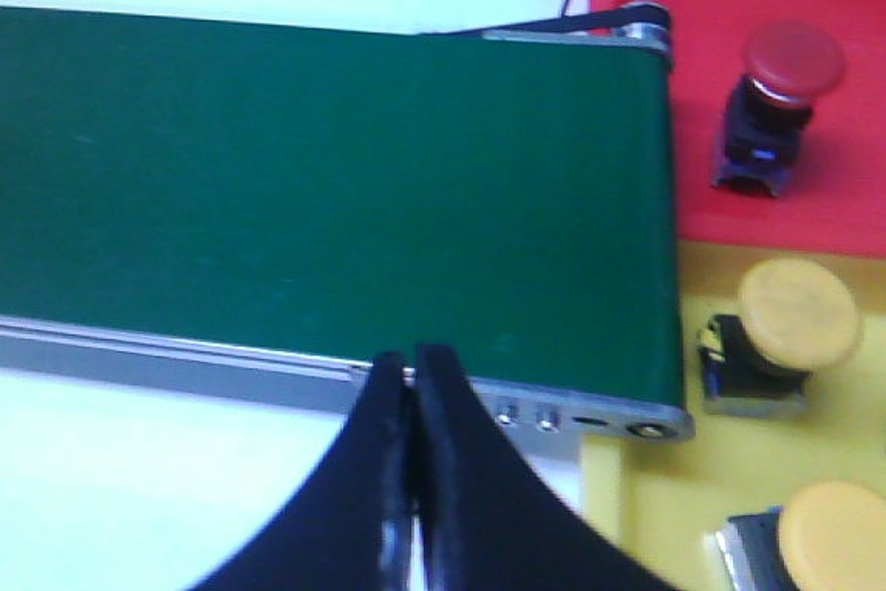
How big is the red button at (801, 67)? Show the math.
True size ~ 3.6 cm
Edge pixels: (762, 25), (823, 91)
Apparent size = sqrt((823 - 762)**2 + (91 - 25)**2) = 90 px
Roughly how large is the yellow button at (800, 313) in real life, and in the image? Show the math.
True size ~ 3.7 cm
Edge pixels: (800, 259), (800, 368)
Apparent size = 368 - 259 = 109 px
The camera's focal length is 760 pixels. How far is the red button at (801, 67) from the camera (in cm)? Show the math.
Depth = focal length * true size / apparent size = 760 * 3.6 / 90 = 30.4 cm
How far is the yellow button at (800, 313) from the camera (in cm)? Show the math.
Depth = focal length * true size / apparent size = 760 * 3.7 / 109 = 25.8 cm
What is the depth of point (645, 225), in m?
0.278
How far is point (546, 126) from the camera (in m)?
0.303
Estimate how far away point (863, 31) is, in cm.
40.2
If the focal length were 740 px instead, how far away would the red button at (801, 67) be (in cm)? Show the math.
Depth = focal length * true size / apparent size = 740 * 3.6 / 90 = 29.6 cm
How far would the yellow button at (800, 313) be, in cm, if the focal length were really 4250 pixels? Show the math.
Depth = focal length * true size / apparent size = 4250 * 3.7 / 109 = 144.3 cm
